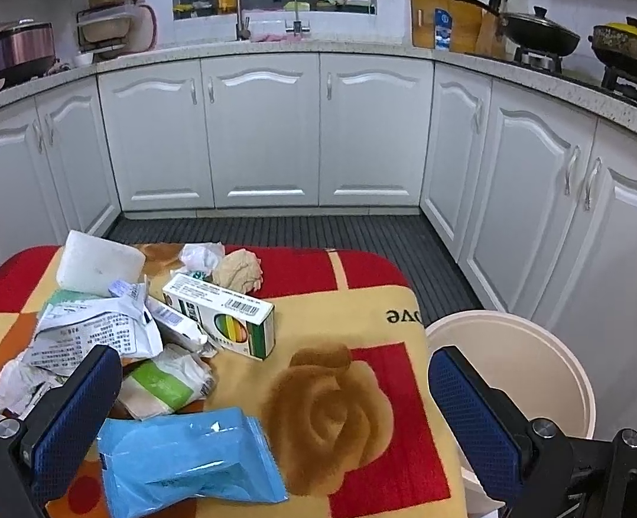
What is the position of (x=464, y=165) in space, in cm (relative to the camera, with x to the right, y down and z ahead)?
(50.6, -31.0, 114.8)

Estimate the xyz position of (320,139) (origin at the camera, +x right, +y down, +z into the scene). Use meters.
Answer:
(0.016, -0.478, 1.419)

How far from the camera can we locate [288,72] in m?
1.248

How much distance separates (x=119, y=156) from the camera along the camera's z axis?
135.9cm

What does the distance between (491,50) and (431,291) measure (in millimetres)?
1121

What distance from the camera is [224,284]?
355mm

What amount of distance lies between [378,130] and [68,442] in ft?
4.897

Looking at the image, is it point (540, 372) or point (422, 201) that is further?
point (422, 201)

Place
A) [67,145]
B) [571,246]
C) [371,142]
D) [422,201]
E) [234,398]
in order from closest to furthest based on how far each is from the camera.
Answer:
[234,398]
[571,246]
[67,145]
[371,142]
[422,201]

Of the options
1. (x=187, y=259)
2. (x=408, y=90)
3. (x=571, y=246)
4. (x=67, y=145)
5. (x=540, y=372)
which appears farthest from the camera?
(x=408, y=90)

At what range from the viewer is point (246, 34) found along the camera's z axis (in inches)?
58.22

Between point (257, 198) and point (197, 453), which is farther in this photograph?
point (257, 198)

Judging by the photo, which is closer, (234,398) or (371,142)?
(234,398)

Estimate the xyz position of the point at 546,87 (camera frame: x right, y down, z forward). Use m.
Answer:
(0.523, -0.366, 0.631)

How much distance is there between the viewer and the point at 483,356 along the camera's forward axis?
488mm

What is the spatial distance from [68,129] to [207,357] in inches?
45.93

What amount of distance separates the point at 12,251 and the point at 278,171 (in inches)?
41.60

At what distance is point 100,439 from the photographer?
20.0cm

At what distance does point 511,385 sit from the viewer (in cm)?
48.2

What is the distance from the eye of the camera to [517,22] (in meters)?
0.880

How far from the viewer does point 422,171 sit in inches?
60.34

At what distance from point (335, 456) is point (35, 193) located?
1105mm

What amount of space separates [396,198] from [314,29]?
0.948 meters
